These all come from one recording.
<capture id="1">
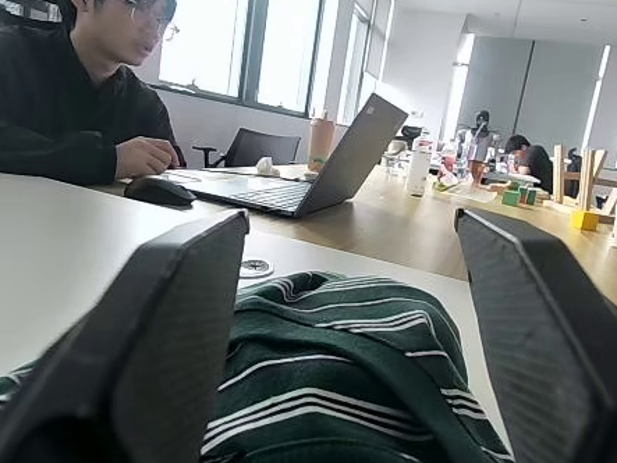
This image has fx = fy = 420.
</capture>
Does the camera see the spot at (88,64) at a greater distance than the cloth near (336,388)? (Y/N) Y
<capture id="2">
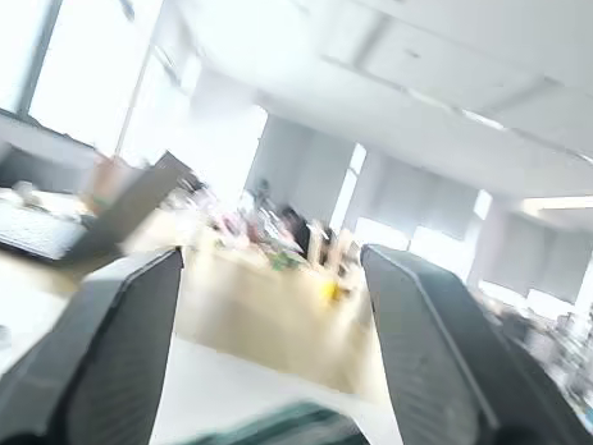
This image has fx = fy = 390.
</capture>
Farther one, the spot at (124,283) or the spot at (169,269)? the spot at (169,269)
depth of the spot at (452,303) 0.066 m
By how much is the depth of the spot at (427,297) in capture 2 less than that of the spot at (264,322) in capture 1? 0.118 m
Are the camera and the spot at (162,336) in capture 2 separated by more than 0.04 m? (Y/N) Y
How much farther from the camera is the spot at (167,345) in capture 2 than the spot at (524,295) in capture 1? 0.021 m
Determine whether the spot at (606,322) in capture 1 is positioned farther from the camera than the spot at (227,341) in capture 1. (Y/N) N
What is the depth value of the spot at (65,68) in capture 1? 0.893 m
